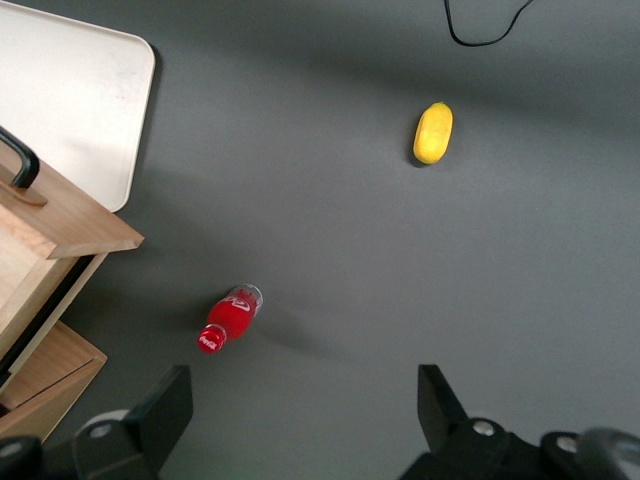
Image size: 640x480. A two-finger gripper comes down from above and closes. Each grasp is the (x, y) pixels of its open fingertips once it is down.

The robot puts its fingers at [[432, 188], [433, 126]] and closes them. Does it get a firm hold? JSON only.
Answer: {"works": false, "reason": "finger_hits_object"}

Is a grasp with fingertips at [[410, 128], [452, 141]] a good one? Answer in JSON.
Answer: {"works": true}

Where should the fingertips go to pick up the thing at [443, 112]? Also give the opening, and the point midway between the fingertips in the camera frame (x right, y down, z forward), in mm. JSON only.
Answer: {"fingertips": [[409, 128], [452, 139]], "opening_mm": 65, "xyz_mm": [155, -156, 562]}

